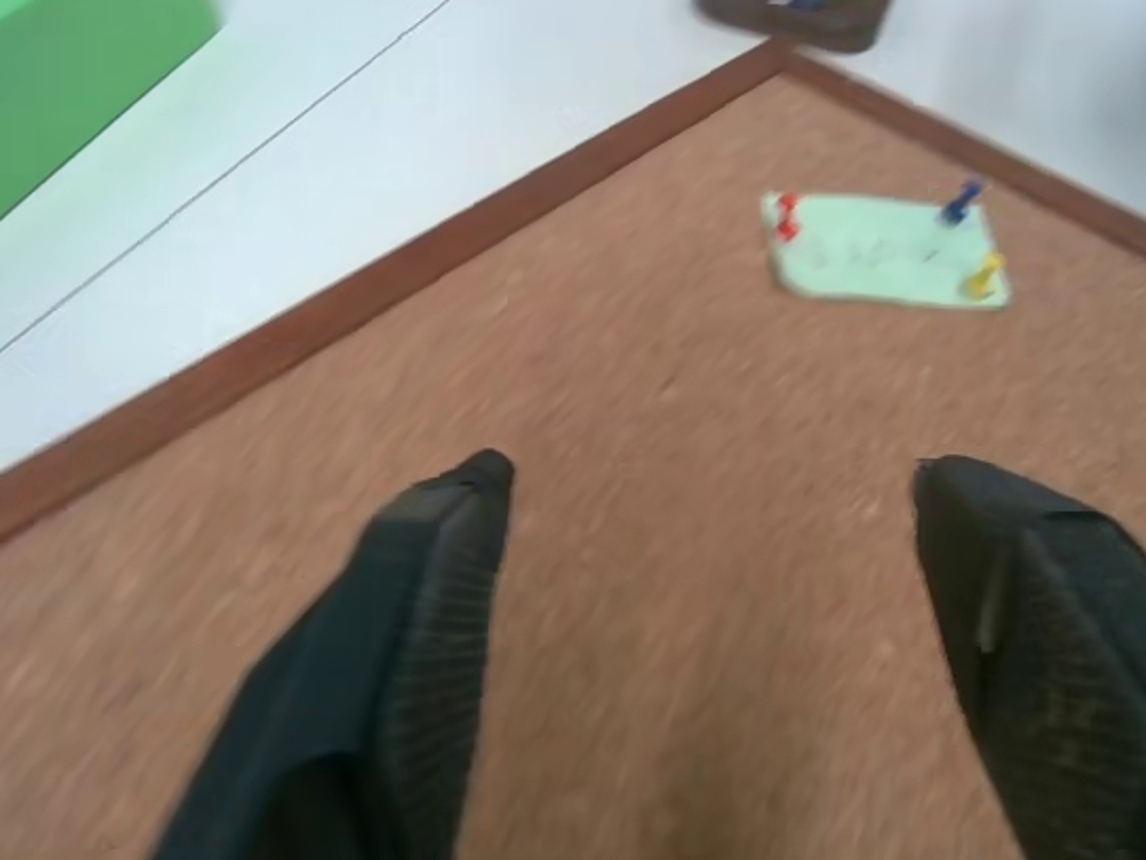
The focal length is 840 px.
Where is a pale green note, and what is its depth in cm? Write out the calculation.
Position in the image: (861, 250)
Edges: (767, 242), (987, 257)
Apparent span = √((987 - 767)² + (257 - 242)²) = 221 px
True span ≈ 7.1 cm
Distance = focal length × true span / apparent span = 840 × 7.1 / 221 = 27.0 cm
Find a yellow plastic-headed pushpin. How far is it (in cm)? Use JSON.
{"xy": [977, 284], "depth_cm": 25.5}
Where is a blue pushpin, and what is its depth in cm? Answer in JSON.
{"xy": [954, 210], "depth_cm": 27.4}
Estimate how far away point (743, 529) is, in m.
0.200
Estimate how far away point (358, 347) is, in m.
0.229
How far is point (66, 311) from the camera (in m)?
0.244
